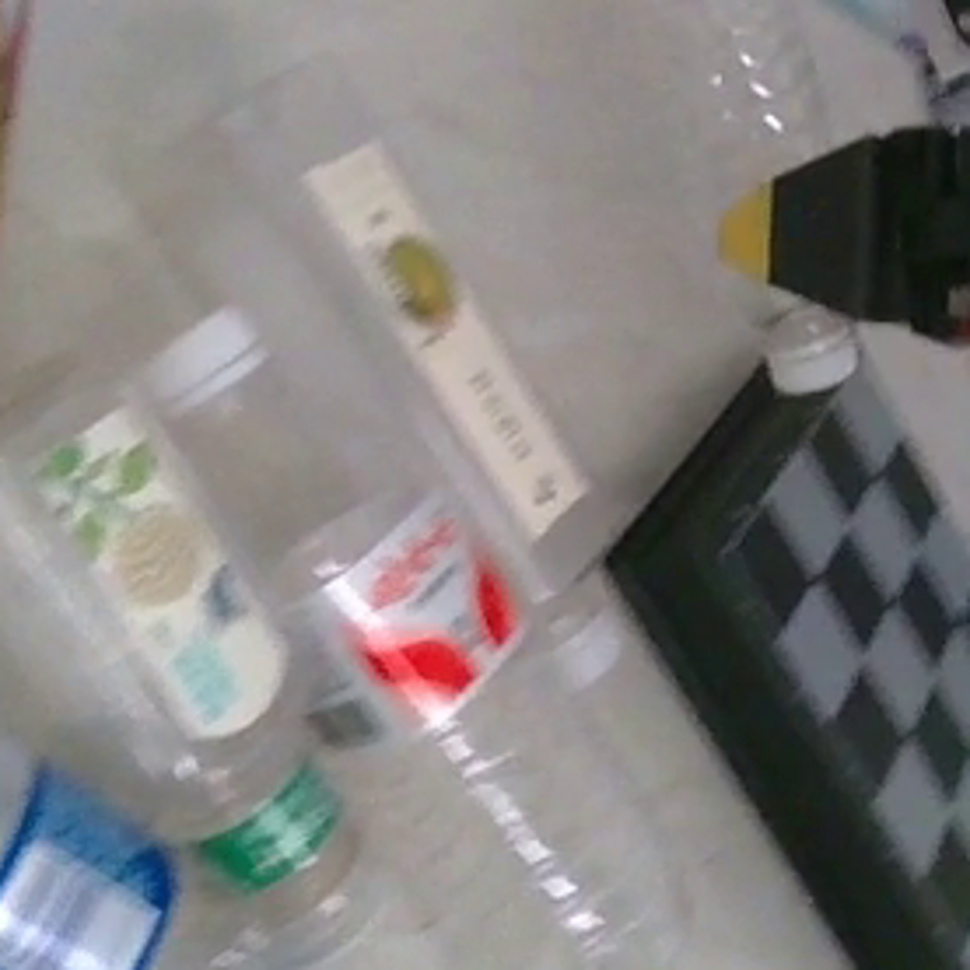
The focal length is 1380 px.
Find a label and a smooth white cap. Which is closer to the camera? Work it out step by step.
Label: pixel (488, 407), depth ≈ 40.3 cm
Smooth white cap: pixel (810, 341), depth ≈ 52.5 cm
Compare the depths: 40.3 < 52.5
Answer: label
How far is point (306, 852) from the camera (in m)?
0.338
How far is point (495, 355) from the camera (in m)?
0.413
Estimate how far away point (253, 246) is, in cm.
38.2
